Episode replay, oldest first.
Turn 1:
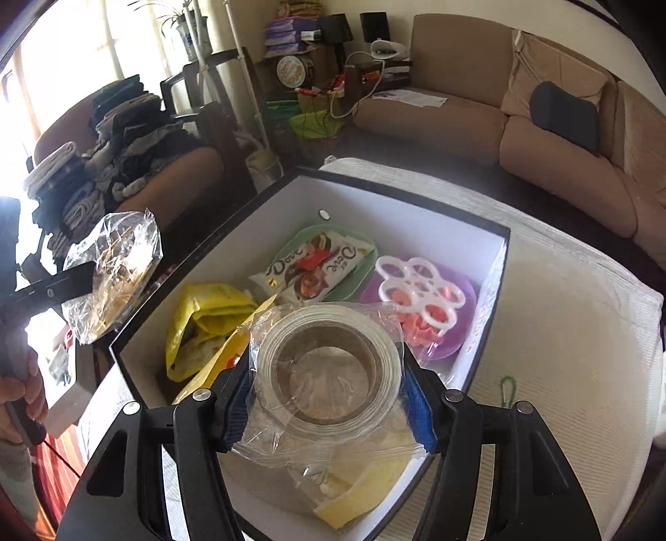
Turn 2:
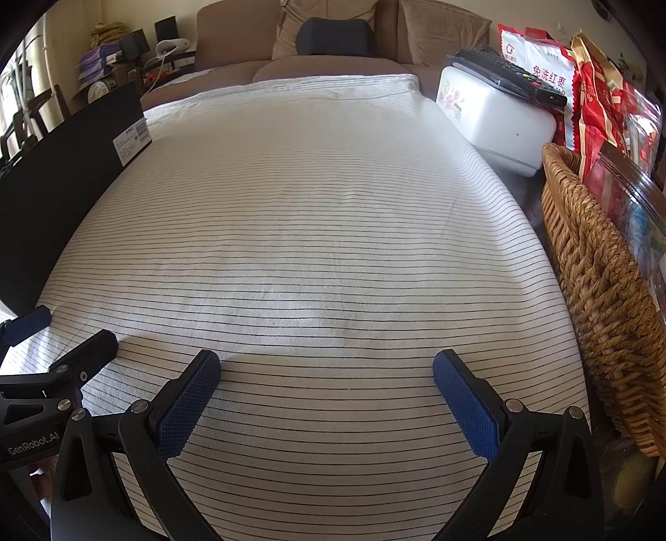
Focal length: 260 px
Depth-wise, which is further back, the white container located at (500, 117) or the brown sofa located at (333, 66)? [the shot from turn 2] The brown sofa.
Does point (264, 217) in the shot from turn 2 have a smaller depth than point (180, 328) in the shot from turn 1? Yep.
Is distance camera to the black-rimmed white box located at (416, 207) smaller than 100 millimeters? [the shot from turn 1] Nope.
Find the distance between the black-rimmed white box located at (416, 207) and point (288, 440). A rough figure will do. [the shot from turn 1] 258 millimeters.
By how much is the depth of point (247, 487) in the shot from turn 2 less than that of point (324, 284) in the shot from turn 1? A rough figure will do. 216 millimeters.
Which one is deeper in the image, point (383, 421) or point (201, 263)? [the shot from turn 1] Point (201, 263).
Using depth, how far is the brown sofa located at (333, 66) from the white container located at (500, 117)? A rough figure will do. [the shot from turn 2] 880 millimeters.
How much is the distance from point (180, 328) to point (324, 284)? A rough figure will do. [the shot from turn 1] 165 millimeters.
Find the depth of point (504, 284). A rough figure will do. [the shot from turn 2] 141 millimeters.
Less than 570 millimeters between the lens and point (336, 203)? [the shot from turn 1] Yep.
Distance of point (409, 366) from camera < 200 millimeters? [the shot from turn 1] Yep.
